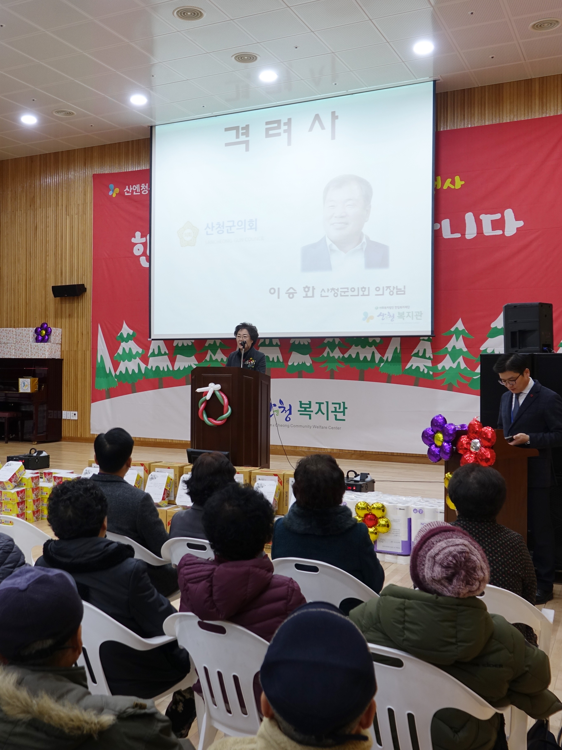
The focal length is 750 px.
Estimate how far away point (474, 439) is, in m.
4.660
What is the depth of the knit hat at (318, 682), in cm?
141.0
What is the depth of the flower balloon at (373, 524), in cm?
614.9
